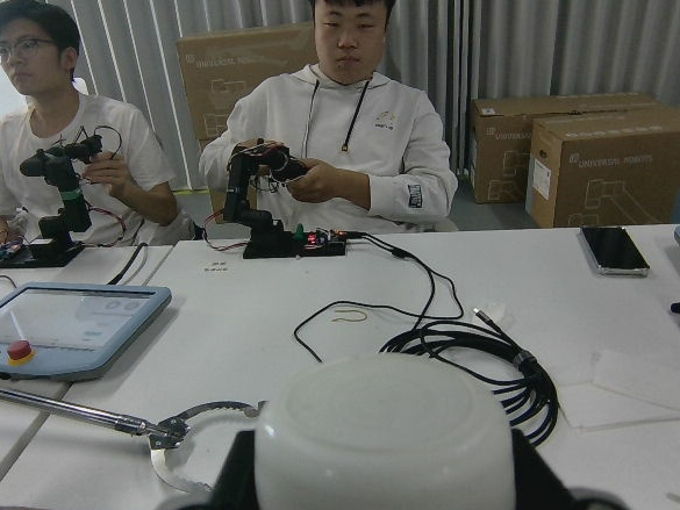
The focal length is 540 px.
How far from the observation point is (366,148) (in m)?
1.30

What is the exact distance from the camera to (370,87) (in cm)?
132.4

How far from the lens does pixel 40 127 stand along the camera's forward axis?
54.55 inches

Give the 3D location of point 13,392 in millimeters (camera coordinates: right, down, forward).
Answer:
(-418, 176, 687)

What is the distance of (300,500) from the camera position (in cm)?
11.0

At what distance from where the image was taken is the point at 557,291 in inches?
33.76

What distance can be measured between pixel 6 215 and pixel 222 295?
0.93 meters

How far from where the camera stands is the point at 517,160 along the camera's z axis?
2786mm

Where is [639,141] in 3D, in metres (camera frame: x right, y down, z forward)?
(1.299, -0.494, 2.319)

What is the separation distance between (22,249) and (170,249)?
0.32 meters

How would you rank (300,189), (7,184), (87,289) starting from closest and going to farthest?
(87,289) < (300,189) < (7,184)

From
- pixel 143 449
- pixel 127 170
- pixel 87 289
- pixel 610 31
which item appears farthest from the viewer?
pixel 610 31

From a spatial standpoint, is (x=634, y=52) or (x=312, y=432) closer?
(x=312, y=432)

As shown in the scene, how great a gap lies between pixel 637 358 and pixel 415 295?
32.7 cm

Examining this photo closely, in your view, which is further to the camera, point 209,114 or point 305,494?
point 209,114

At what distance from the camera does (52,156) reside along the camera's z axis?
40.76 inches

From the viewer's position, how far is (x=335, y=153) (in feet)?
4.28

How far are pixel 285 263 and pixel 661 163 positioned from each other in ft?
6.85

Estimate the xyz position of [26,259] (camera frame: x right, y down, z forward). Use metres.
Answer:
(-0.632, 0.009, 1.083)

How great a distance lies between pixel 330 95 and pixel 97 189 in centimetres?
61.7

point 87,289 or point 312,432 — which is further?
point 87,289

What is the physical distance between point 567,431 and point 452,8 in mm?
2724

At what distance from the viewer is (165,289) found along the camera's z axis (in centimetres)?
88.1
